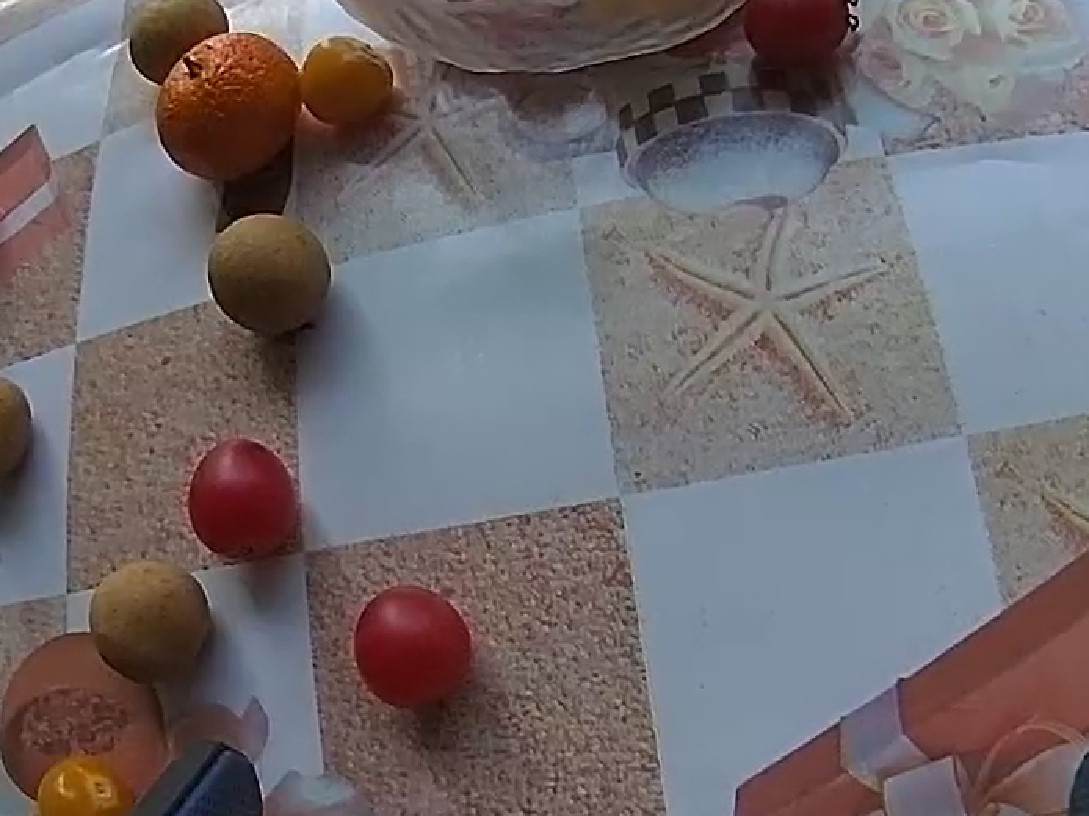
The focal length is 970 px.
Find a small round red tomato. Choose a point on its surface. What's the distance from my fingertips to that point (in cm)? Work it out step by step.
Where the fingertips would meet: at (669, 742), depth ~ 12.9 cm
Small round red tomato: at (411, 639), depth ~ 16.2 cm
Ahead = object depth - fingertip depth = 16.2 - 12.9 = 3.3 cm
Right of the fingertips ~ -4.4 cm
Down from the fingertips ~ -0.8 cm
Straight-line distance = sqrt(ahead**2 + right**2 + down**2) = sqrt(3.3**2 + (-4.4)**2 + (-0.8)**2) = 5.6 cm
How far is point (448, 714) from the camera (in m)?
0.17
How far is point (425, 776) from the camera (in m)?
0.17
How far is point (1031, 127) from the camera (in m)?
0.19
